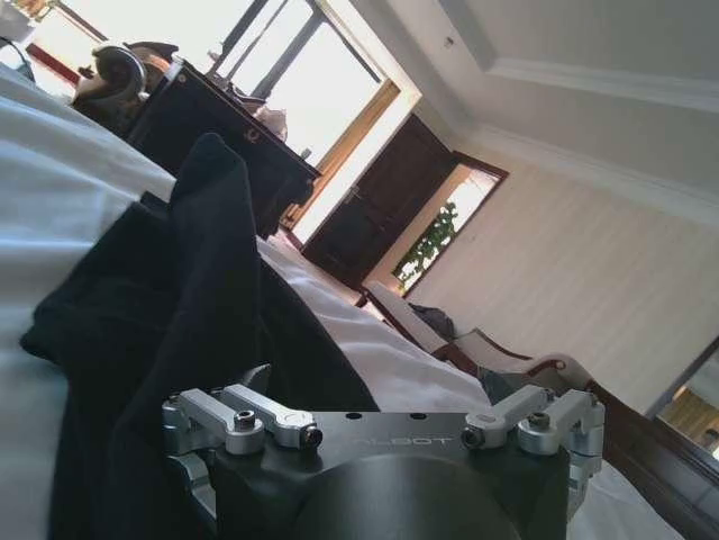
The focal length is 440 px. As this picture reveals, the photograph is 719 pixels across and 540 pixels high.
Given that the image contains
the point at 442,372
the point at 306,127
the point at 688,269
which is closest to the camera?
the point at 442,372

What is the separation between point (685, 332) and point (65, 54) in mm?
5514

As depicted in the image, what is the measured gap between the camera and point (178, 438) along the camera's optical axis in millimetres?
149

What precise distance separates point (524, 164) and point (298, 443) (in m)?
4.886

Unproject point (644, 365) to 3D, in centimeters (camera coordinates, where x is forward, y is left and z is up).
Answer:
(305.0, -202.3, -64.4)

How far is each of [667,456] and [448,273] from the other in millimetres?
2483

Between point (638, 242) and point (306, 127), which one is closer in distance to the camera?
point (638, 242)

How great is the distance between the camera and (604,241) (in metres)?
3.620

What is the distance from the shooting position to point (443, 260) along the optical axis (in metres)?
4.648

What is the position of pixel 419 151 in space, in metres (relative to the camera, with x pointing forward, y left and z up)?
(5.054, -0.744, 1.396)

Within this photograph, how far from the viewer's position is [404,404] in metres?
0.445

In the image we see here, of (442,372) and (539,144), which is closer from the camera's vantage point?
(442,372)

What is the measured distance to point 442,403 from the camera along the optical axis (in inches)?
21.63

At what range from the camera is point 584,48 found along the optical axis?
3036 millimetres

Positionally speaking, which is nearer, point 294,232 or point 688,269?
point 688,269

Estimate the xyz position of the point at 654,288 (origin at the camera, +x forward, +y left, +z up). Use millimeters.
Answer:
(3219, -2209, -116)

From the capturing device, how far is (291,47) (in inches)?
176.09

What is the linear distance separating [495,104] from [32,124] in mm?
4688

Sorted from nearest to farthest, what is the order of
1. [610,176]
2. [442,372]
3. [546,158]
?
[442,372]
[610,176]
[546,158]

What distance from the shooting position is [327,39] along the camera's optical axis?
4.607 m

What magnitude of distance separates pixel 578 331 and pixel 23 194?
148.09 inches

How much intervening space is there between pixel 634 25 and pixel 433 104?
243.8cm

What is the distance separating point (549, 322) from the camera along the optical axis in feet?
11.886
